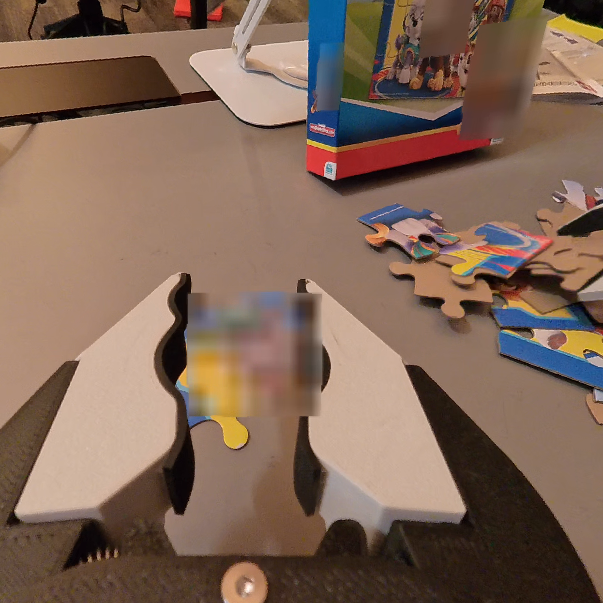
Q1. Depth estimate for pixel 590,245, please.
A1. 0.289 metres

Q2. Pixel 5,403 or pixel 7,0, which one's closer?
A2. pixel 5,403

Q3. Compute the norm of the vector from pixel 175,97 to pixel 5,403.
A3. 0.326 metres

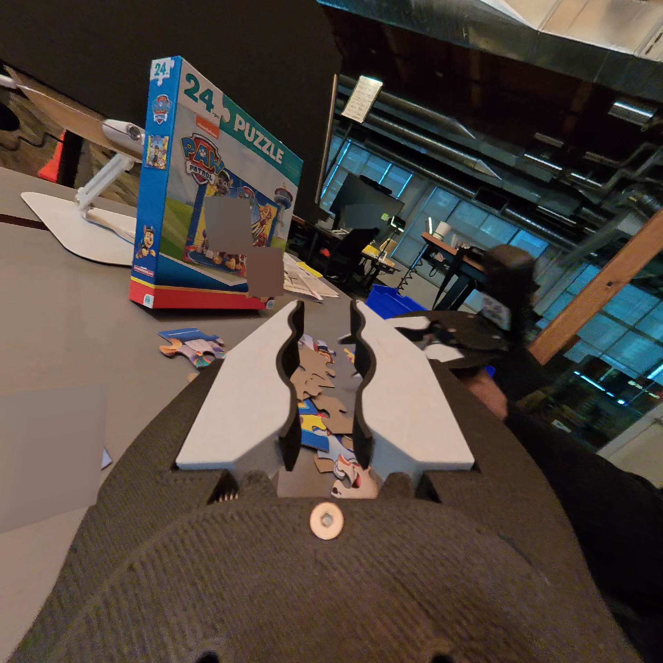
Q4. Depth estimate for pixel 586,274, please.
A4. 4.801 metres

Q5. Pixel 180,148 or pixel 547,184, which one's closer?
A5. pixel 180,148

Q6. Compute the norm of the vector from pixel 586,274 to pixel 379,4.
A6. 4.985 metres

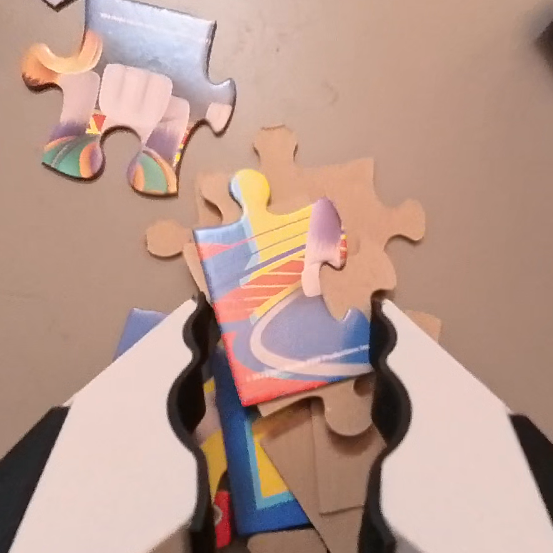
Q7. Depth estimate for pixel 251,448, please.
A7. 0.152 metres

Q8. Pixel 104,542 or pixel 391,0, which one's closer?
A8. pixel 104,542

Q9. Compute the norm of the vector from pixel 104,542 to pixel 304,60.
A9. 0.157 metres

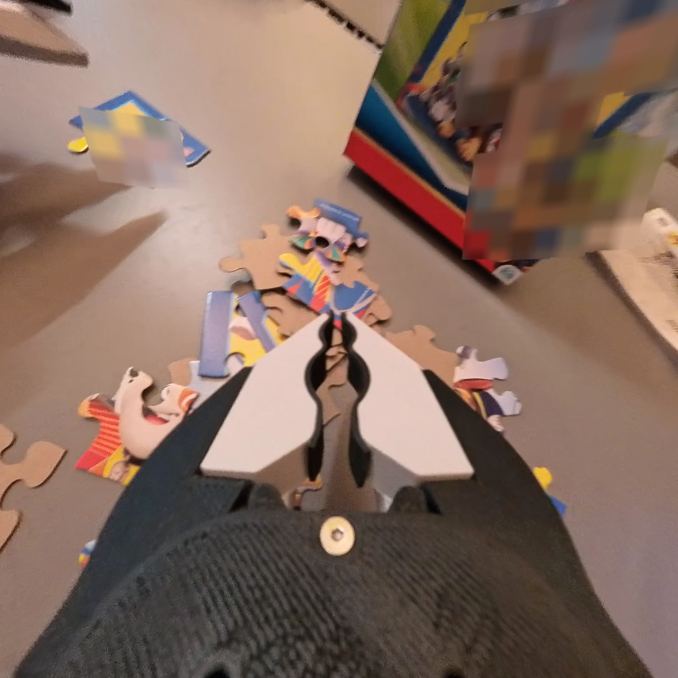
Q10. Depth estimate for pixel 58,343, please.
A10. 0.173 metres

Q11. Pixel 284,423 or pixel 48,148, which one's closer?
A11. pixel 284,423

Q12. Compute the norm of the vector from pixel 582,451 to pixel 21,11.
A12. 0.422 metres

